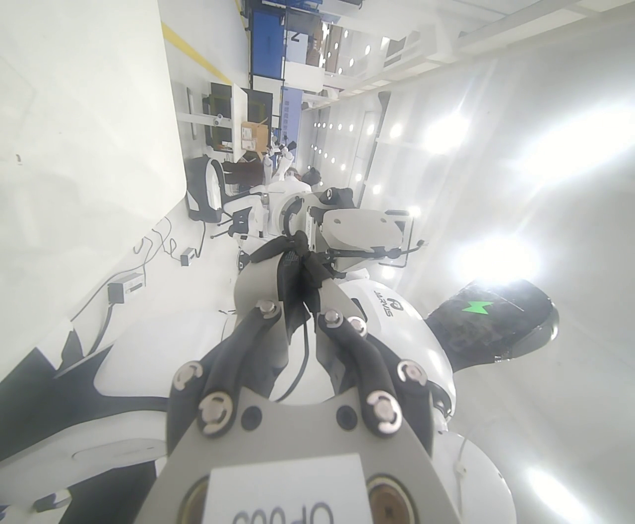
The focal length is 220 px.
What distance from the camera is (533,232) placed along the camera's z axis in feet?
9.86

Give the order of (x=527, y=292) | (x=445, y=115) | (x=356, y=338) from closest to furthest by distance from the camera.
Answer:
1. (x=356, y=338)
2. (x=527, y=292)
3. (x=445, y=115)

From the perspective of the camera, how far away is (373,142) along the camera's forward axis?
221.79 inches

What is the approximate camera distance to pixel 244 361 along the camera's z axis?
79 millimetres

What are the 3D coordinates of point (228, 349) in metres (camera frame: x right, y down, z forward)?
(-0.028, 0.033, 0.082)

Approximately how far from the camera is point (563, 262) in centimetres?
273.4

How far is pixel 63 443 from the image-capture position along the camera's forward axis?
33.4 centimetres

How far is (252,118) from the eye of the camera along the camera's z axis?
2631 millimetres

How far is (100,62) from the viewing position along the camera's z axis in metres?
0.38

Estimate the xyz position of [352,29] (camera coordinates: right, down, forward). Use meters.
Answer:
(0.947, -4.646, 4.443)

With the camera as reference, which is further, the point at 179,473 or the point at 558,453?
the point at 558,453

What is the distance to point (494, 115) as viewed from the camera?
3.51 m

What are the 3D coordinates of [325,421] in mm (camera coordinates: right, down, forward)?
(6, 45, 62)

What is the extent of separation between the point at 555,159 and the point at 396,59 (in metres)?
3.86

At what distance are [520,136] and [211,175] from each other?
4298mm

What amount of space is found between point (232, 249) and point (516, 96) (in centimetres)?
525.0

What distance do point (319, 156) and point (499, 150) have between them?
4.55 metres

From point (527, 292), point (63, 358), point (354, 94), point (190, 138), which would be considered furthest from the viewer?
point (354, 94)

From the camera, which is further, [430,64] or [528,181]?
[430,64]

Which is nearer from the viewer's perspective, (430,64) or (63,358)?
(63,358)

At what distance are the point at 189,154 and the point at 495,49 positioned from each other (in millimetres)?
5066

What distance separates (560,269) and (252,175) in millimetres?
4088

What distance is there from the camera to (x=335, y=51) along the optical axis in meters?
5.61
